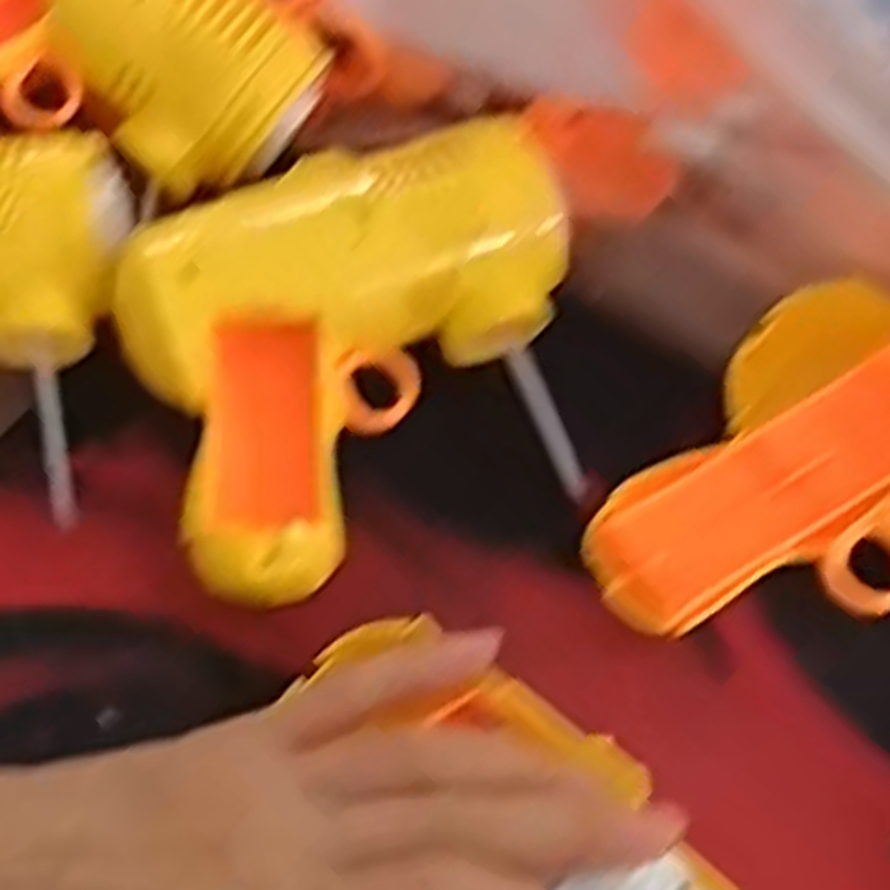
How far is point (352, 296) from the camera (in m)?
0.33
